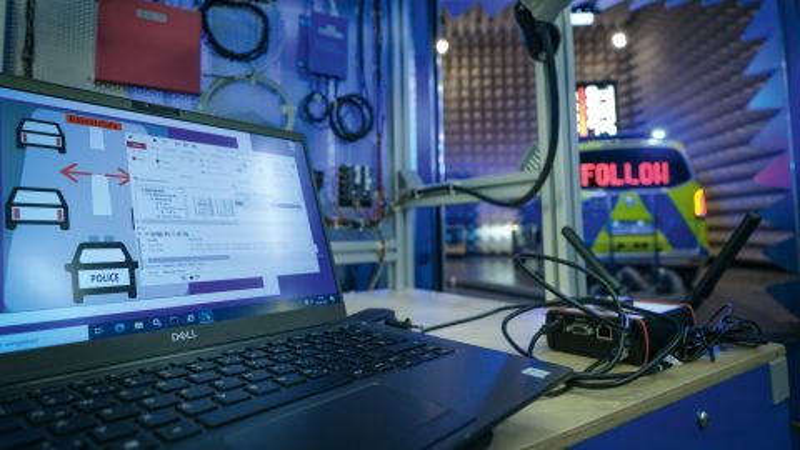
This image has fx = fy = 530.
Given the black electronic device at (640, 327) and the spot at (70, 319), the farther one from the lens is the black electronic device at (640, 327).
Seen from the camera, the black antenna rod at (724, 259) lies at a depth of 0.64 m.
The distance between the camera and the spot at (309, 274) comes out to 0.60 m.
